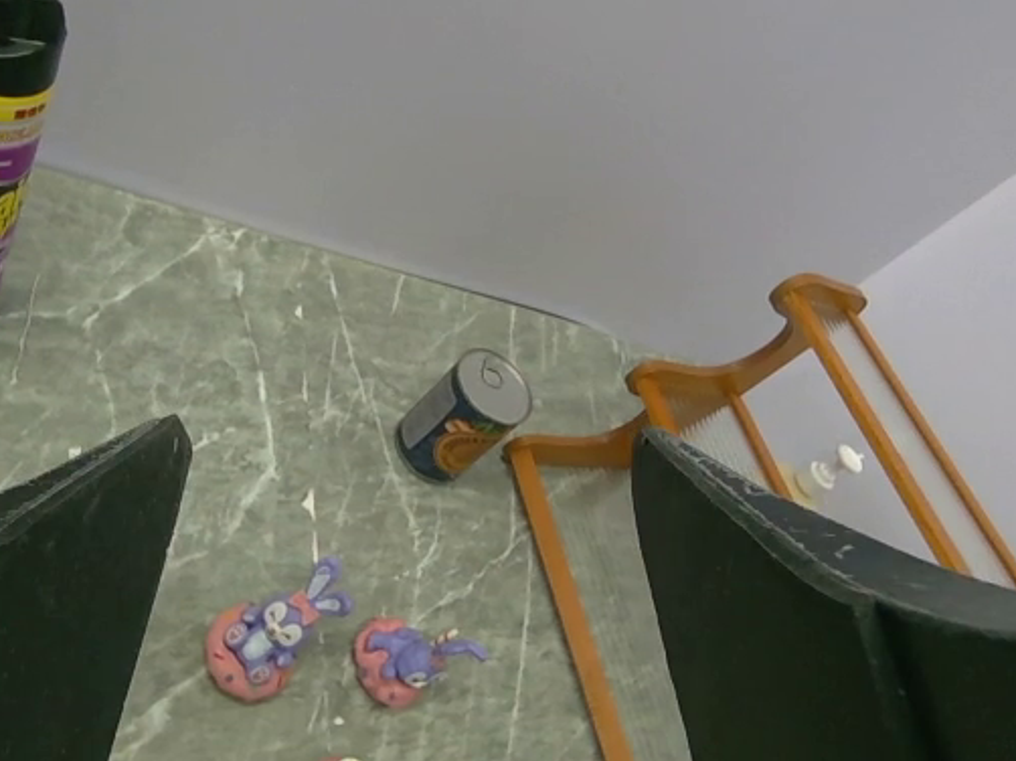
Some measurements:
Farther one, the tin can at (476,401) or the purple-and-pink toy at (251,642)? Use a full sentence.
Given the tin can at (476,401) and the purple-and-pink toy at (251,642), the farther one from the lens is the tin can.
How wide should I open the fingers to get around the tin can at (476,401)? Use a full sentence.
A gripper closing on the tin can at (476,401) needs an opening of about 0.067 metres.
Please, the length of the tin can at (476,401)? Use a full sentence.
The longest side of the tin can at (476,401) is approximately 0.125 metres.
